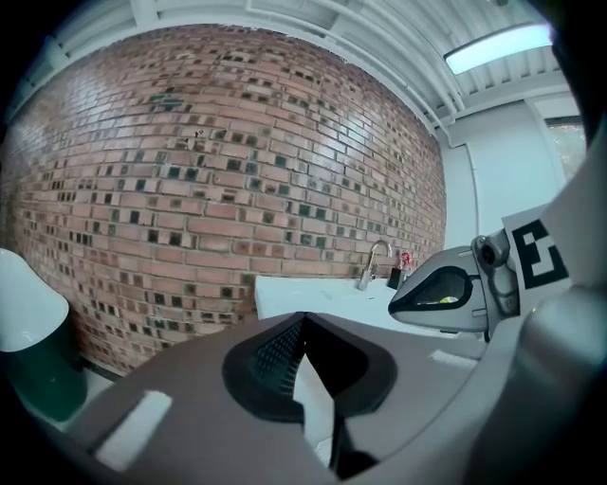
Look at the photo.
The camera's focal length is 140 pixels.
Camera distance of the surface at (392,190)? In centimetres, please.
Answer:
79.6
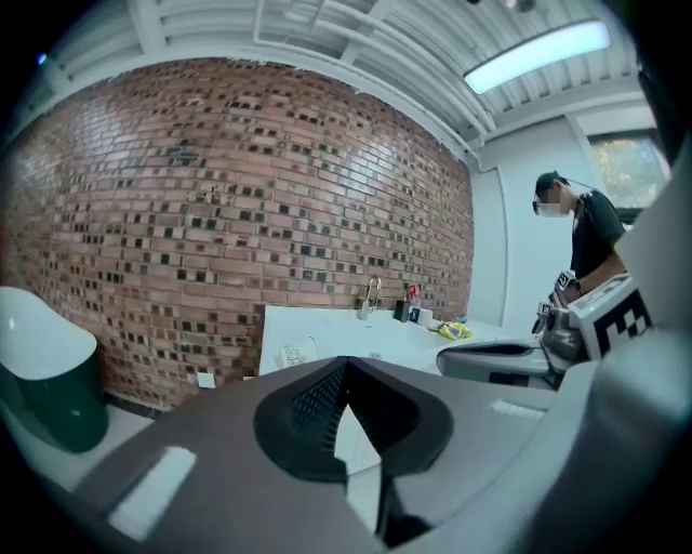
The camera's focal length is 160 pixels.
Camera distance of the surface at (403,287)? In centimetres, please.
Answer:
107.6
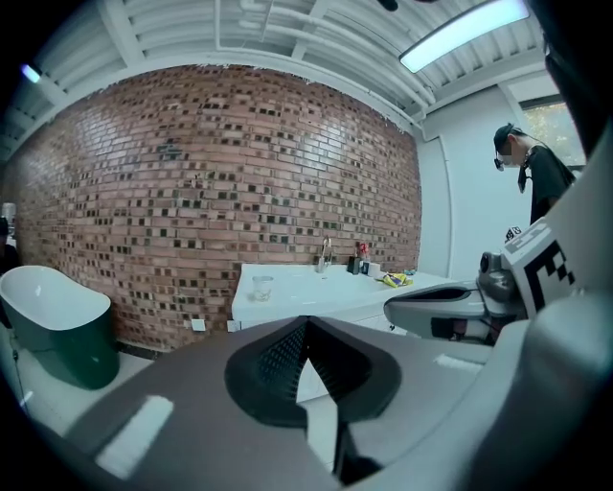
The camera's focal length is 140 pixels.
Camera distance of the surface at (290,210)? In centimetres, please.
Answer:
93.0
